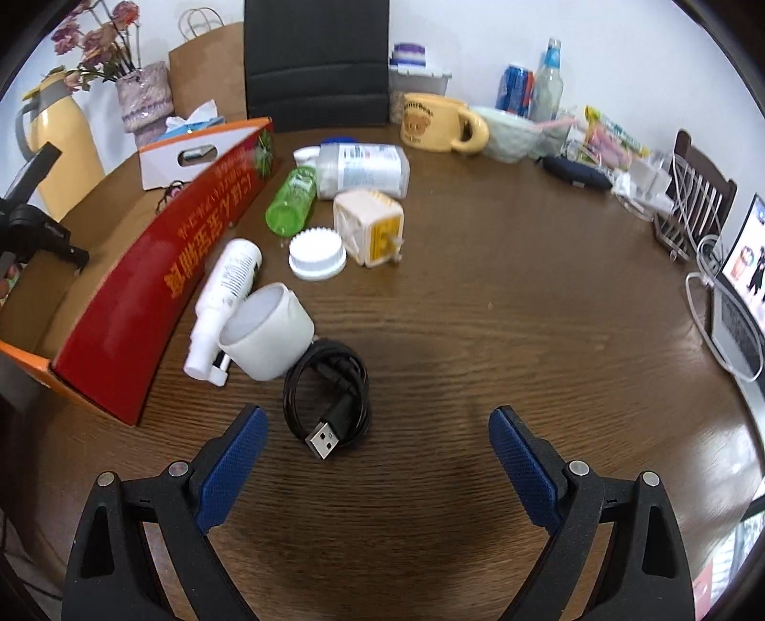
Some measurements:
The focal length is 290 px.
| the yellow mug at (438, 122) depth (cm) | 32.5 |
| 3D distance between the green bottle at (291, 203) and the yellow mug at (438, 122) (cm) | 26.3 |
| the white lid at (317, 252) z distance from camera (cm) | 18.7 |
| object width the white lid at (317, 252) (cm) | 3.9 |
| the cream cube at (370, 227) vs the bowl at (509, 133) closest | cream cube |
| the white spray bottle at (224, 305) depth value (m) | 0.149 |
